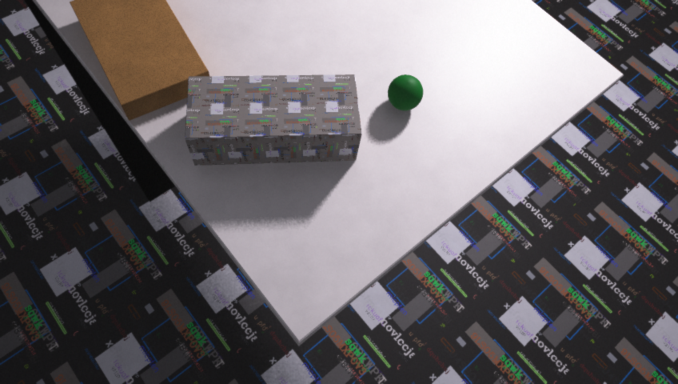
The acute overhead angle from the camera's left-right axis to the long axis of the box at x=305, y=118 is 5 deg.
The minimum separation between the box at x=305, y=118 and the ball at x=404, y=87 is 0.060 m.
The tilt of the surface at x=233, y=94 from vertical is 90 deg.
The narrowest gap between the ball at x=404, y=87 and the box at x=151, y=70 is 0.290 m.
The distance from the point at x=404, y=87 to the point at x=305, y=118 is 0.178 m.
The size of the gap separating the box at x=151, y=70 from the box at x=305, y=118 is 0.025 m.
